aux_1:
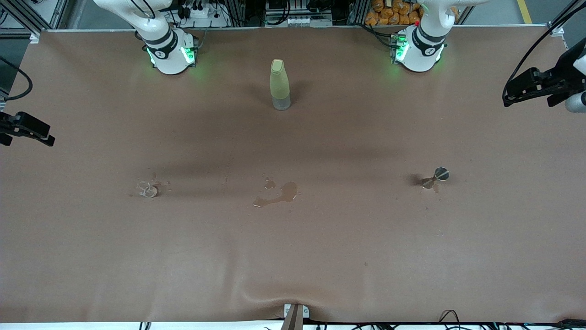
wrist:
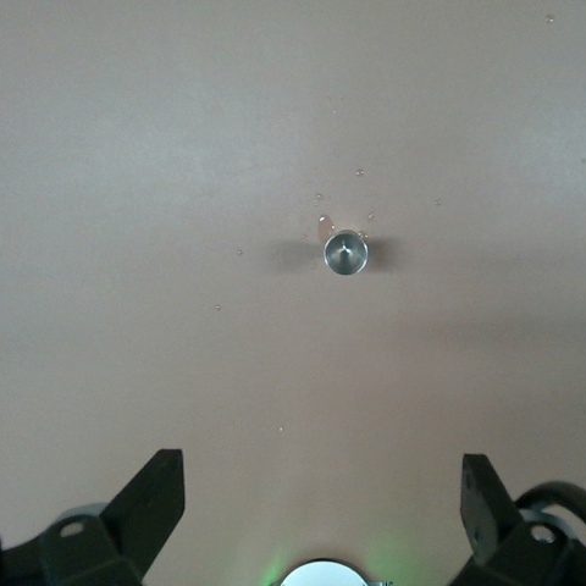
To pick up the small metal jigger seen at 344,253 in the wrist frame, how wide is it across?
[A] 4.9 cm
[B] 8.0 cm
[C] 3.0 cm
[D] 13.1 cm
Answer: [A]
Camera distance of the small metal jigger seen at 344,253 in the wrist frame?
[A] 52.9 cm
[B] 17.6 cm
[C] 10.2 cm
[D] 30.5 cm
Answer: [A]
